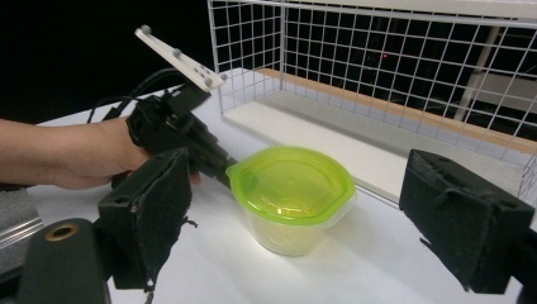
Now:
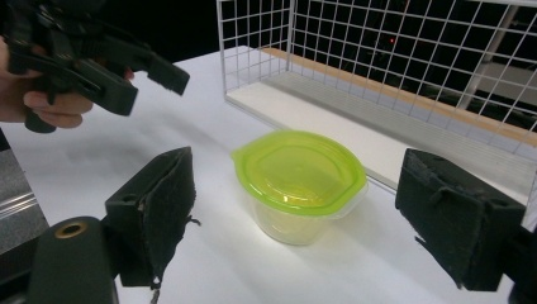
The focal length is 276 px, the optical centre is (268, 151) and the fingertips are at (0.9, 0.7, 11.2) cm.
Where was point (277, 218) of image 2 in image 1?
[274, 231]
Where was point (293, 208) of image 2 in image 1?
[287, 219]
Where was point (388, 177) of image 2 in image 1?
[379, 187]
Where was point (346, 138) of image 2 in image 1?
[338, 151]
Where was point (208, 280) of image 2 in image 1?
[205, 292]
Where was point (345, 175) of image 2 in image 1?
[335, 185]
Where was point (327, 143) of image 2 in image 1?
[317, 157]
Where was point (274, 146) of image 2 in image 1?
[267, 161]
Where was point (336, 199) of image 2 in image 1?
[326, 208]
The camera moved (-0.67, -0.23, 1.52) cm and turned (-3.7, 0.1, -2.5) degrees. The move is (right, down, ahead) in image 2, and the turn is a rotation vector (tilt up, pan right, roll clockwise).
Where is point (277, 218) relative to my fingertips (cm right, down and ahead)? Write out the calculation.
Match in image 1: (274, 231)
Lens distortion: small
Without the rotation = (274, 231) rotated by (3.7, -0.1, 2.5) degrees = (270, 212)
Disparity in x = 270 - 277 = -7 px, too small to triangulate
Estimated depth ~ 23.4 cm
Right of the camera = (x - centre x) * depth / focal length = (277 - 268) * 23.4 / 276 = 0.8 cm
Down from the camera = (y - centre y) * depth / focal length = (218 - 151) * 23.4 / 276 = 5.7 cm
From the fingertips = (right, down, depth) - fingertips = (0.8, 5.7, 23.4) - (0.9, 0.7, 11.2) = (-0.1, 5.0, 12.2) cm
Would closing now pinch that exact spot? no
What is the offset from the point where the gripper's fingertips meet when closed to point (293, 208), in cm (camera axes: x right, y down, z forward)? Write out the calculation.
Match in image 1: (287, 219)
Lens distortion: small
Without the rotation = (287, 219) rotated by (3.7, -0.1, 2.5) degrees = (284, 201)
Disparity in x = 284 - 293 = -9 px, too small to triangulate
Estimated depth ~ 19.3 cm
Right of the camera = (x - centre x) * depth / focal length = (293 - 268) * 19.3 / 276 = 1.7 cm
Down from the camera = (y - centre y) * depth / focal length = (208 - 151) * 19.3 / 276 = 4.0 cm
From the fingertips = (right, down, depth) - fingertips = (1.7, 4.0, 19.3) - (0.9, 0.7, 11.2) = (0.8, 3.3, 8.1) cm
Would closing now pinch that exact spot? no
